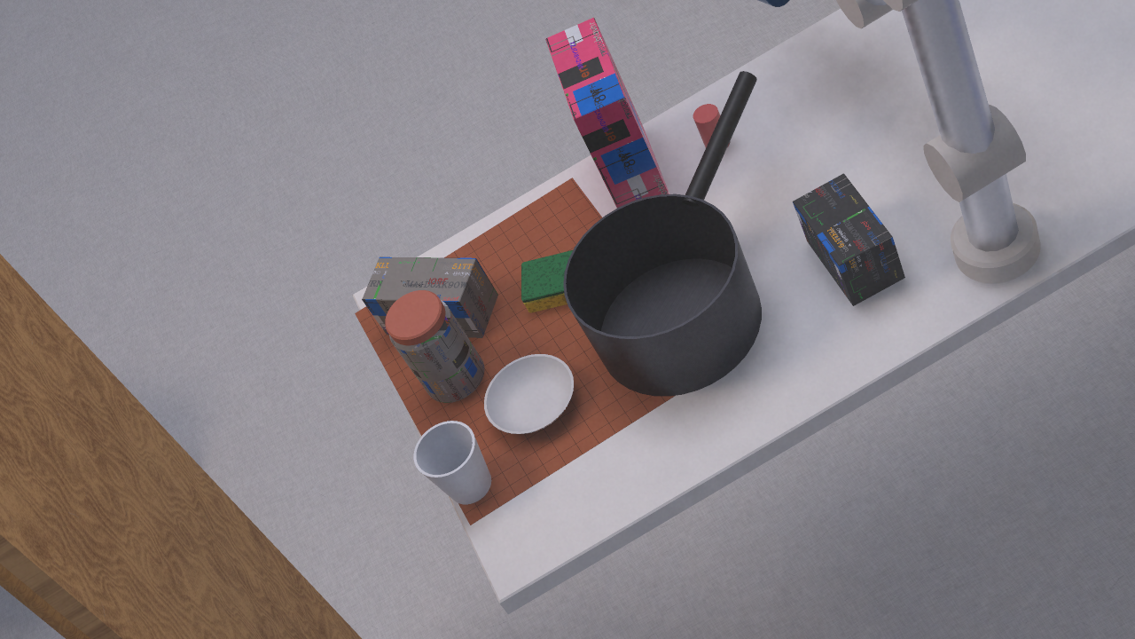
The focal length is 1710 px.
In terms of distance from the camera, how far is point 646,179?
6.622 feet

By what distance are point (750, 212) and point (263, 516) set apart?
4.484ft

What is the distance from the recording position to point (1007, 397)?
2678 mm

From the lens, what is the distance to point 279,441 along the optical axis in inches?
123.89

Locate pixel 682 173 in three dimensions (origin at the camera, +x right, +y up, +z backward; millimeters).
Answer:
(141, 179, -2097)

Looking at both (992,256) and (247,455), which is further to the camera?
(247,455)

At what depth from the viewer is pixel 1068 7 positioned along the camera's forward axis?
6.706ft

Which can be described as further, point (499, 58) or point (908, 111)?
point (499, 58)

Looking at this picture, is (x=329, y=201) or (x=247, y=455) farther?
(x=329, y=201)

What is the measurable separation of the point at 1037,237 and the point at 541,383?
575 millimetres

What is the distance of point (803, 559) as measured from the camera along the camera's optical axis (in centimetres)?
262.9

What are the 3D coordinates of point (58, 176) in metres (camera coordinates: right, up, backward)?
(-1.152, 0.324, -3.862)

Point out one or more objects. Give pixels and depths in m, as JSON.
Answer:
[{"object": "pot", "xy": [669, 281], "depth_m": 1.994}]

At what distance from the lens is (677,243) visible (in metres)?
1.985

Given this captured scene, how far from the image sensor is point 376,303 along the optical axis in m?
2.047

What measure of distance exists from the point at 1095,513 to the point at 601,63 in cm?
108.5

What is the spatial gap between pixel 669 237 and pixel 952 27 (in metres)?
0.481

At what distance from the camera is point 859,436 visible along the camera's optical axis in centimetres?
272.8
